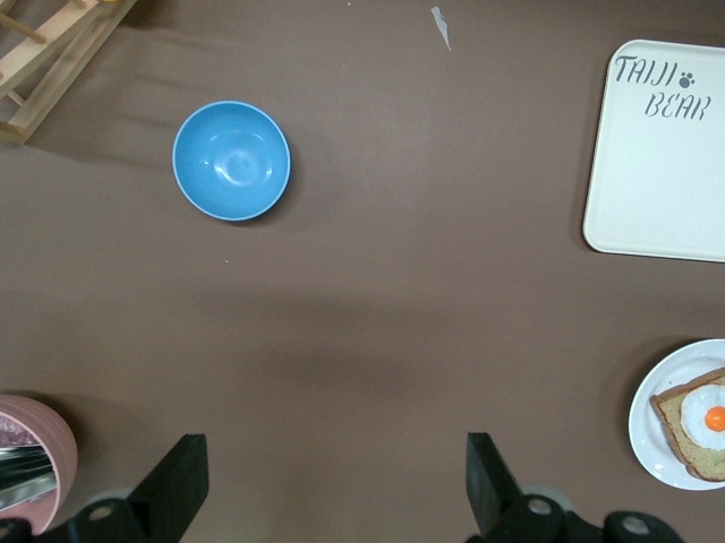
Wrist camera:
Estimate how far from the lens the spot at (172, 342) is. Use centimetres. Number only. 58.4
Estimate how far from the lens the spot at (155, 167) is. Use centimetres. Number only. 54.9
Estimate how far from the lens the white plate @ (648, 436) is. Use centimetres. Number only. 60.7
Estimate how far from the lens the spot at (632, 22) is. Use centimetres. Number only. 54.1
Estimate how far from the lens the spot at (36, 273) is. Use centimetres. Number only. 56.5
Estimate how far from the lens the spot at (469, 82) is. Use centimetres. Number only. 54.5
